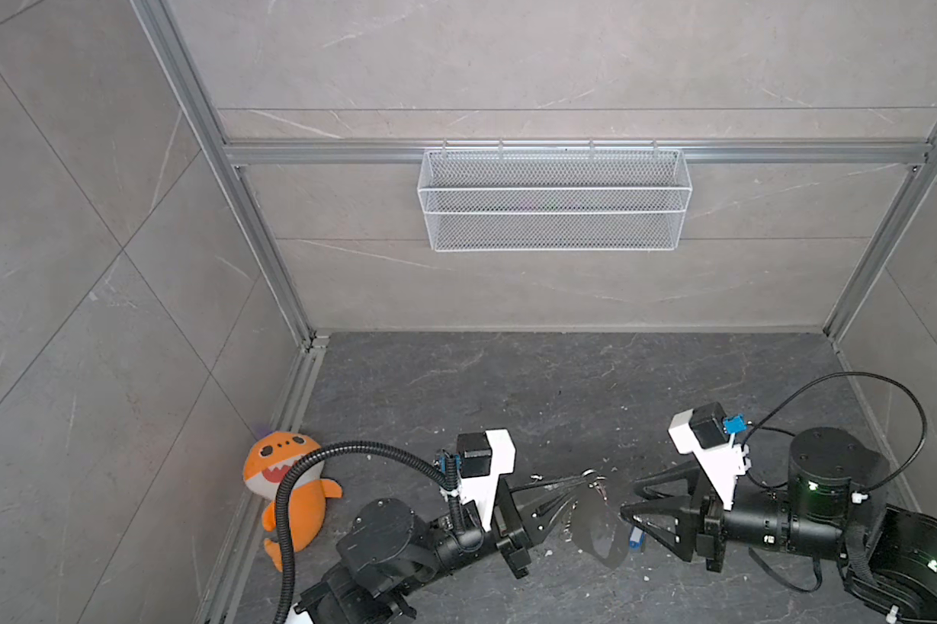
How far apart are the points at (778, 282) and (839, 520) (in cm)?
81.6
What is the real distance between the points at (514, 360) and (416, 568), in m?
0.727
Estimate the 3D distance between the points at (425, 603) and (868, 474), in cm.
67.0
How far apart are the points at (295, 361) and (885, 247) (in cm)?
124.8
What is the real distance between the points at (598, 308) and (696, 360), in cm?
23.8
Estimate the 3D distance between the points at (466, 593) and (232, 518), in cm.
47.0
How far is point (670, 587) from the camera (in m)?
0.874
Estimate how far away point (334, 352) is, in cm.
119.5
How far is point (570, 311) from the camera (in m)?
1.203
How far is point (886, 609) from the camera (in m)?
0.441
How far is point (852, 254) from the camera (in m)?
1.104
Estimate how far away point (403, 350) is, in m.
1.209
